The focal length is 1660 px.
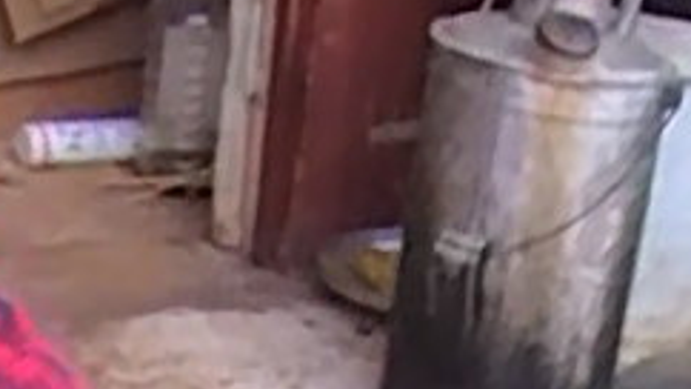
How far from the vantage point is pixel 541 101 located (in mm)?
1260

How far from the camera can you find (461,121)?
4.301 ft

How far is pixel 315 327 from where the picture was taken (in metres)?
1.637

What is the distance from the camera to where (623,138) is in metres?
1.302

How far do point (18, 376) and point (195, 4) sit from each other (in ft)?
5.274

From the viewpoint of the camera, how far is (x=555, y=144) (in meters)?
1.273

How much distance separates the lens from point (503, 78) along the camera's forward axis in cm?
127.4

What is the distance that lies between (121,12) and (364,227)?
1.563 ft

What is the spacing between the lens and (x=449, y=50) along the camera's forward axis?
1319 mm

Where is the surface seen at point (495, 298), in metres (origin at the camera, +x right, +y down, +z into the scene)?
(0.118, 0.082, 1.306)

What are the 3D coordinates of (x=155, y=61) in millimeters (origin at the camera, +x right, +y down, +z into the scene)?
(-213, -150, 1915)

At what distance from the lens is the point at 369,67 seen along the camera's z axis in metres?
1.605

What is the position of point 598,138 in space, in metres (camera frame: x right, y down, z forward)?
(0.197, -0.044, 1.286)

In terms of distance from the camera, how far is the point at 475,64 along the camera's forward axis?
1294 mm
